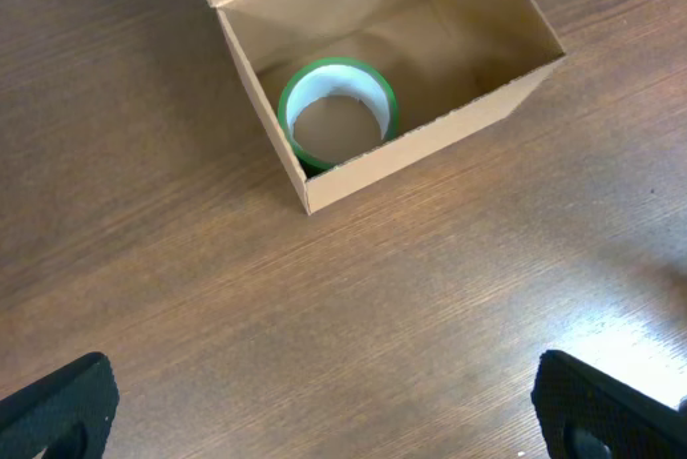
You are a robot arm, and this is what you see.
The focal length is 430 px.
Question: How far does the hand have to reach forward to get level with the green-rimmed tape roll? Measure in millimeters. Just the number.
Answer: 299

Question: If you want to line up with the box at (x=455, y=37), is it a left or a right move?
Answer: right

Question: what correction lines the end effector up with the green-rimmed tape roll? horizontal and vertical
Measure in millimeters. Just the number. Count left and down as positive.
Answer: -11, -22

Question: The box: still ahead of the fingertips after they advance 200 mm in the direction they face? (Y/N)
Answer: Y

